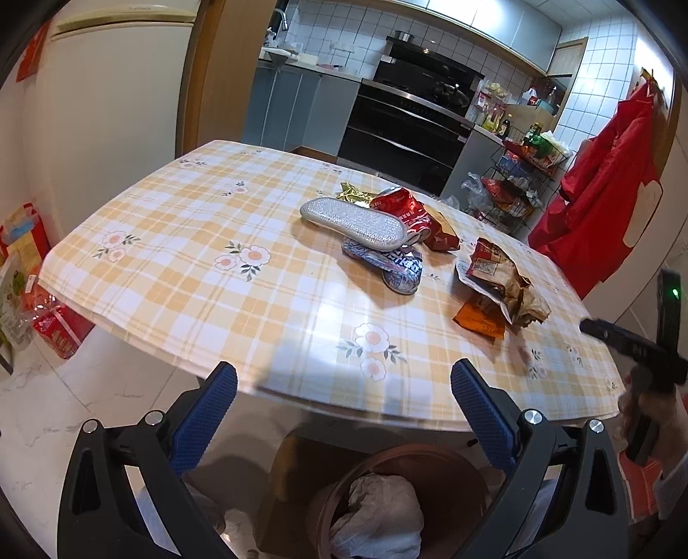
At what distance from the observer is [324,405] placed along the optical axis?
0.212m

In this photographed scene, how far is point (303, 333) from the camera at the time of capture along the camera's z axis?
0.836 ft

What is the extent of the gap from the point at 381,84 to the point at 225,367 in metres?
2.084

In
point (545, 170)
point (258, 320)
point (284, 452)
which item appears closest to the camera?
point (258, 320)

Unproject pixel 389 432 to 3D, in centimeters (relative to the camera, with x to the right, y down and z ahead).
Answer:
(13.8, 42.9, 68.1)

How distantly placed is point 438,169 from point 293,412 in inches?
77.39

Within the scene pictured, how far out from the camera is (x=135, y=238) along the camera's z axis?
27.0cm

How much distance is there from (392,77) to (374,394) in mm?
2488

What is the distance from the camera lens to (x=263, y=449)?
0.558 metres

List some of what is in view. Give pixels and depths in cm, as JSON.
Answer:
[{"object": "crushed red can", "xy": [402, 207], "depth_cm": 41.7}, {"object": "silver pouch", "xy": [353, 224], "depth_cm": 35.9}, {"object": "black oven", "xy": [409, 125], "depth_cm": 168.7}, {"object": "blue wrapper", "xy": [387, 265], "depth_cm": 32.9}, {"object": "crumpled brown bag", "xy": [503, 280], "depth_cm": 33.0}, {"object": "brown bin", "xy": [387, 503], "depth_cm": 28.1}]

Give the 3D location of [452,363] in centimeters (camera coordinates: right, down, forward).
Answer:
(12.8, 9.0, 28.0)

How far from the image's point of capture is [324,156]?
1.989 meters

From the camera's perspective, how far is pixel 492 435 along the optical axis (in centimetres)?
7.0

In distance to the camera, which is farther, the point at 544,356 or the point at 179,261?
the point at 544,356

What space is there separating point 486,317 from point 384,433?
0.513 meters

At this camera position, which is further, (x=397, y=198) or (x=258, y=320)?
(x=397, y=198)

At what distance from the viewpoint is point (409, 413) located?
0.730 feet

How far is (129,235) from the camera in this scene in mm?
269
